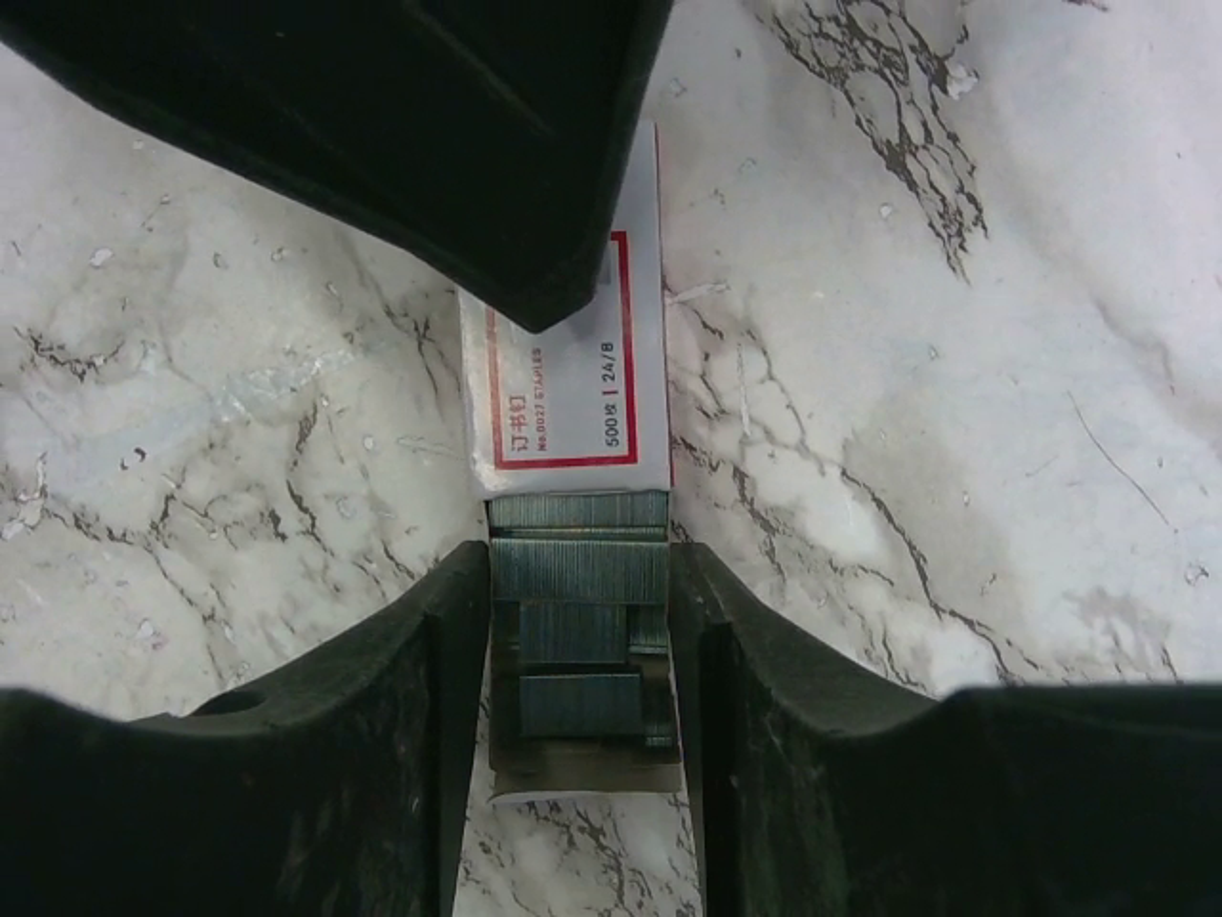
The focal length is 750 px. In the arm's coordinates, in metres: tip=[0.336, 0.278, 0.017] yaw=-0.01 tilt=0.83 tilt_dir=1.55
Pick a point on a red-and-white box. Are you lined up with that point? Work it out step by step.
Red-and-white box: pixel (566, 402)
Going straight down, the gripper lands at: (580, 554)
Error right in the image ≈ -0.002 m
Error up in the image ≈ 0.029 m
Image right, in the arm's axes = (cos(yaw), sin(yaw)) = (cos(-0.01), sin(-0.01)) = (1.000, -0.010)
Image up, in the arm's axes = (-sin(yaw), cos(yaw)) = (0.010, 1.000)
Move = error right * image right + error up * image up = -0.002 * (1.000, -0.010) + 0.029 * (0.010, 1.000) = (-0.002, 0.029) m
Goal = tip + move = (0.336, 0.278) + (-0.002, 0.029) = (0.334, 0.307) m
Length of the move = sqrt((-0.002)^2 + 0.029^2) = 0.029 m
Lined up (within 0.02 m)? 0.029 >= 0.02, so no
